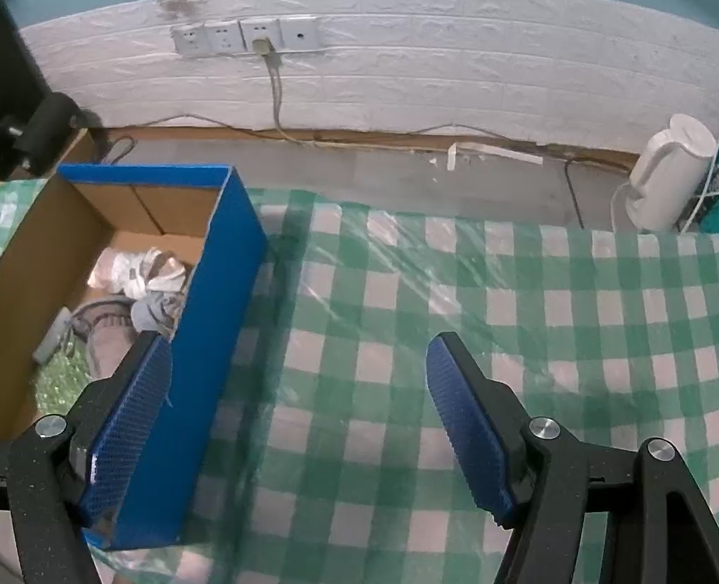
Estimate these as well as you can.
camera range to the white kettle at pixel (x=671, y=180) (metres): 0.698
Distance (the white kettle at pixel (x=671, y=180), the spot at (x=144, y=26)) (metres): 1.172
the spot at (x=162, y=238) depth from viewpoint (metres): 0.443
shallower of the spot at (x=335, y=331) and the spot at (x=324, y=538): spot at (x=324, y=538)
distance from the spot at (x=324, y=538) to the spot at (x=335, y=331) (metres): 0.175
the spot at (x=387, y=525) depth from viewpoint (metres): 0.308
